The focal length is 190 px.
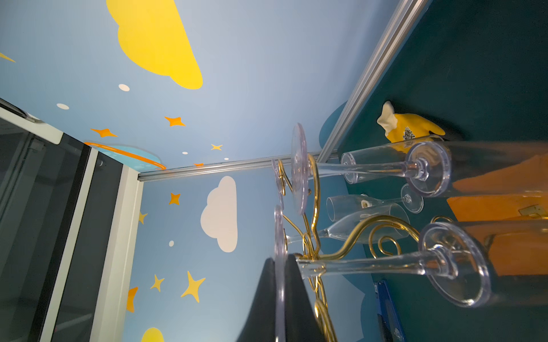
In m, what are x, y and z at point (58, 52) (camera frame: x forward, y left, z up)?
(0.368, 0.418, 0.185)

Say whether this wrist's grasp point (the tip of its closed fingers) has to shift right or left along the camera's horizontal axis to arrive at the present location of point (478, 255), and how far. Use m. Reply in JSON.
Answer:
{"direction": "right", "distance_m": 0.116}

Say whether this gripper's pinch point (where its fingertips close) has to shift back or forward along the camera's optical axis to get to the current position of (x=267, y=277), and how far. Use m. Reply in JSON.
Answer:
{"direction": "back", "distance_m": 0.018}

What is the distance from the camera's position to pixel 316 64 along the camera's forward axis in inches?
19.05

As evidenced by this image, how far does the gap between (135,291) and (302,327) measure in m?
0.992

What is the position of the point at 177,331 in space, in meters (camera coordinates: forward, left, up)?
(0.701, 0.360, -0.602)

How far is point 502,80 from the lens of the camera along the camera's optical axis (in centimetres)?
27.7

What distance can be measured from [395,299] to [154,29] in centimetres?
89.7

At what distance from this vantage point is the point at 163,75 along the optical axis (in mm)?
445

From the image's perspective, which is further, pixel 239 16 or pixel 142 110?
pixel 142 110

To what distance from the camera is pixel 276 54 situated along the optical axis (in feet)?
1.442

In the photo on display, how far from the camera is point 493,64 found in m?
0.286

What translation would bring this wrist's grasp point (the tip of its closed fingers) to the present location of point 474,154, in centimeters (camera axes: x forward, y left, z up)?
(5.5, -15.5, 5.1)

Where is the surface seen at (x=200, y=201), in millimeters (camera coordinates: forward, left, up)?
(884, 348, -196)

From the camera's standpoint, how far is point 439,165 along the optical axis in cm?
14.9

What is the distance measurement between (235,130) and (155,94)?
10.45 inches

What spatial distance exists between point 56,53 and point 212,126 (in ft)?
1.188

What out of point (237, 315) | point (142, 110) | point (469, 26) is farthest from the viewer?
point (237, 315)

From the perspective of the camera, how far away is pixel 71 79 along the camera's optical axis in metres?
0.423

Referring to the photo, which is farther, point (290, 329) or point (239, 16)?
point (239, 16)

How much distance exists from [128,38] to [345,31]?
43.8 centimetres

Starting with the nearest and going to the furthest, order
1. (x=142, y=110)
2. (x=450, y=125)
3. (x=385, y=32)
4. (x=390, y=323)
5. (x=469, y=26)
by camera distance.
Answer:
(x=469, y=26)
(x=450, y=125)
(x=385, y=32)
(x=142, y=110)
(x=390, y=323)

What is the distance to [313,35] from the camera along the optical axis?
0.414 m

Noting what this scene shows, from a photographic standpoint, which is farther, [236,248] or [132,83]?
[236,248]

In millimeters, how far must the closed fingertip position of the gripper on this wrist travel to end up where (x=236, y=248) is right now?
802

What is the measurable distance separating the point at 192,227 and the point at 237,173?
0.959ft

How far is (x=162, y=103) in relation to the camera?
0.524m
